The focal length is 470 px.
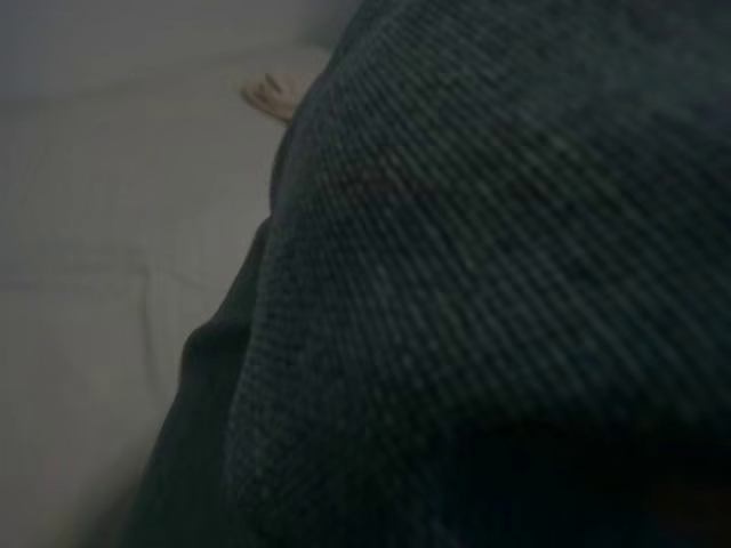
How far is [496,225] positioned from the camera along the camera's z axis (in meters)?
0.07

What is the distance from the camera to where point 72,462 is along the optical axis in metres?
0.35

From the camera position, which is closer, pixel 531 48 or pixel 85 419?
pixel 531 48

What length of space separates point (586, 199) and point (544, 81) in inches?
0.77

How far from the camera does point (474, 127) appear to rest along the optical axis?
0.07 meters

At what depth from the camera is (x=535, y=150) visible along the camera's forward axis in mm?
69

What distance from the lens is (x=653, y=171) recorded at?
0.209ft

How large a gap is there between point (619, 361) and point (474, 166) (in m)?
0.04

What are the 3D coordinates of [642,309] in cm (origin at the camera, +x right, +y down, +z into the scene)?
(3.9, 0.6, 6.6)

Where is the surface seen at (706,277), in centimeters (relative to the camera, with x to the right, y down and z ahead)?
(4.4, 0.1, 6.0)

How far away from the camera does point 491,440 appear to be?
6.9cm

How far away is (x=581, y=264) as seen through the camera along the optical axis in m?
0.07

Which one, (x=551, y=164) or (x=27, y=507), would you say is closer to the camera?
(x=551, y=164)

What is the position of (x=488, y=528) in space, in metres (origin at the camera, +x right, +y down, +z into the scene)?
(0.018, 0.040, 0.071)

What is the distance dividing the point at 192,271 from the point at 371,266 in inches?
21.28

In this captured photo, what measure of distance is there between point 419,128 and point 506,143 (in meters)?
0.01

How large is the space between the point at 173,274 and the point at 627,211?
558mm

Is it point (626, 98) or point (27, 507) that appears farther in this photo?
point (27, 507)

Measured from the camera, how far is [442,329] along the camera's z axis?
0.223ft

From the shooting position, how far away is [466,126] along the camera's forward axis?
0.07 m
